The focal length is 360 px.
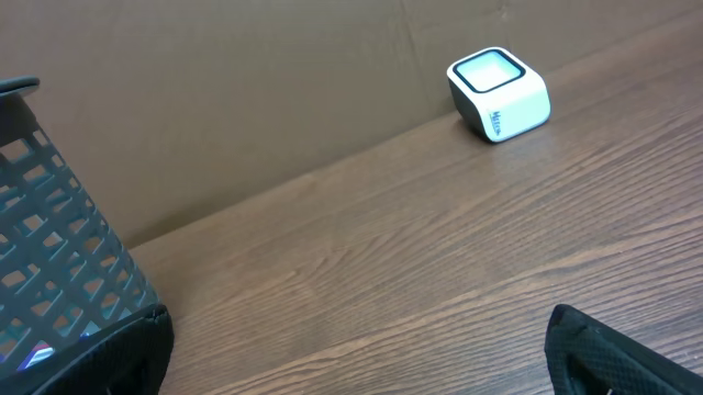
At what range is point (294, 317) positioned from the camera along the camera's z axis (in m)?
0.350

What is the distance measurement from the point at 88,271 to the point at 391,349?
26.3cm

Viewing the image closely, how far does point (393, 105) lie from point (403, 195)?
8.59 inches

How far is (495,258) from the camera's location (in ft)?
1.027

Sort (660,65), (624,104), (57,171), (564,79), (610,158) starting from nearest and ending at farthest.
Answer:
(57,171)
(610,158)
(624,104)
(660,65)
(564,79)

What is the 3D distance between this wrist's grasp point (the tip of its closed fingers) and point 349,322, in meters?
0.236

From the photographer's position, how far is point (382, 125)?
2.048 feet

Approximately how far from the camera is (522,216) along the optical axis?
1.124 feet

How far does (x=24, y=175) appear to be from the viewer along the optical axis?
0.877 feet

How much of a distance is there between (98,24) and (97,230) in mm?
370

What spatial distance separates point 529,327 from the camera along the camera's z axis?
0.250 meters

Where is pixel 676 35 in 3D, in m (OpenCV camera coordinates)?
(0.480, -0.242, 0.526)

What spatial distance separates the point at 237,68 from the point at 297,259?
33.1 centimetres

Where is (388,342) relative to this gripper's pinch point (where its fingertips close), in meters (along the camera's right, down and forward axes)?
(0.029, 0.082, 0.191)

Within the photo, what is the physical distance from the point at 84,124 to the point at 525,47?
743 mm

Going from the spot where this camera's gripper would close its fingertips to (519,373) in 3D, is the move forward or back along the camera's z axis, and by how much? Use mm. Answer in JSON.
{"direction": "forward", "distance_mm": 133}

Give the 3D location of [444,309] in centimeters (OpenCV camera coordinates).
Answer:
(7.5, 9.1, 29.1)

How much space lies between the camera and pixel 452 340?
0.265 m

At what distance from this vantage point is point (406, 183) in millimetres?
475

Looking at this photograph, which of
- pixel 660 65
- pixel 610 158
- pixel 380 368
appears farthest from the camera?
pixel 660 65

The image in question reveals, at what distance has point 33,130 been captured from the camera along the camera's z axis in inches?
11.17

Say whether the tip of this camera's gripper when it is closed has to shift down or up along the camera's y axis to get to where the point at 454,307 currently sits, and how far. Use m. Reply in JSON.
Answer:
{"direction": "down", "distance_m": 0.055}

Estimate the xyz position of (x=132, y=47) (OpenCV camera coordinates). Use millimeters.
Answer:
(-337, -231, 540)

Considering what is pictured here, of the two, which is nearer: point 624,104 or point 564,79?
point 624,104

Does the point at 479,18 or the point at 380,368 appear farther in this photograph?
the point at 479,18

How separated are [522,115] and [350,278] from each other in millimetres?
302

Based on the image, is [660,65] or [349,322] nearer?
[349,322]
